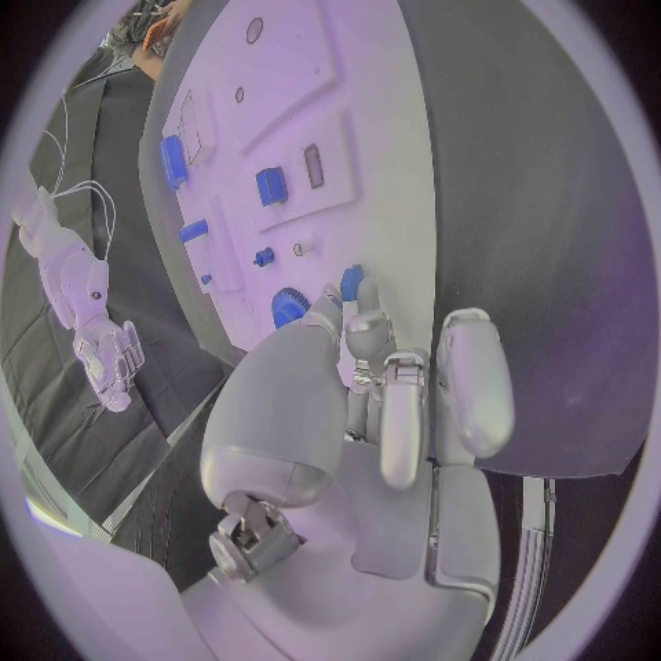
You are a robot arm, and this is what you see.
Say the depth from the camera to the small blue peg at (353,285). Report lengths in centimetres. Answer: 13.2 cm.
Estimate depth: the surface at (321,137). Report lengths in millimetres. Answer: 99 mm.
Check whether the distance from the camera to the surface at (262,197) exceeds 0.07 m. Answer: Yes.
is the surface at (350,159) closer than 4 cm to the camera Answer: No.
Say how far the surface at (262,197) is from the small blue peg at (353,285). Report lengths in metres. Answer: 0.091 m.
